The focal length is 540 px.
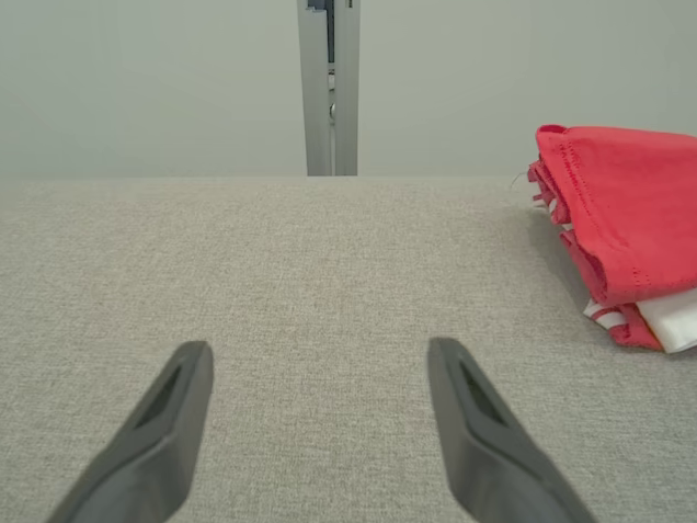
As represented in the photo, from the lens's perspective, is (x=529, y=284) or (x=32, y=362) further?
(x=529, y=284)

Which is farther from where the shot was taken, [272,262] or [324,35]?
[324,35]

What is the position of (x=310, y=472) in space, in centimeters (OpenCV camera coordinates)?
(-1.5, 8.4, 20.8)

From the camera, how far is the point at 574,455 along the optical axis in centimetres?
21.8

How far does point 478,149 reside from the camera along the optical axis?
0.785 meters

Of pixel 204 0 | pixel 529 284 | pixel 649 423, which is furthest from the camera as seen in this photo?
pixel 204 0

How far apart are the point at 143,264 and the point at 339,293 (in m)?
0.129

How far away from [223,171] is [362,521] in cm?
68.3

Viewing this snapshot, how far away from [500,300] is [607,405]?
8.0cm

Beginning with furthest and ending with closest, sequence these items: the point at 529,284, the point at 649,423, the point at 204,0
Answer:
the point at 204,0 → the point at 529,284 → the point at 649,423

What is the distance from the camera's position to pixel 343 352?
0.263 m

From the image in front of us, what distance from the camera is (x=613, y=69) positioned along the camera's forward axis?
0.731 metres

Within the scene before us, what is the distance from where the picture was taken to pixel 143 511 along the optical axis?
0.070 m

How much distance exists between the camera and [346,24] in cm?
71.3

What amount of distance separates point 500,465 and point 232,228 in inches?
12.60

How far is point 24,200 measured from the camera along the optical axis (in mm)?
440

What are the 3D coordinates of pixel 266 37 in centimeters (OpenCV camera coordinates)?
(-10.7, -28.8, 72.0)

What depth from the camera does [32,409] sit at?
0.759 feet

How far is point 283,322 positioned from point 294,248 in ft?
0.264

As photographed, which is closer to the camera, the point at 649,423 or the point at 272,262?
the point at 649,423

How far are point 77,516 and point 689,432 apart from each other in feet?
0.803

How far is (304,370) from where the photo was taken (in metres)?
0.253

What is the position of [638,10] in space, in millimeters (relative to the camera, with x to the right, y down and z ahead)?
(345, -299, 697)
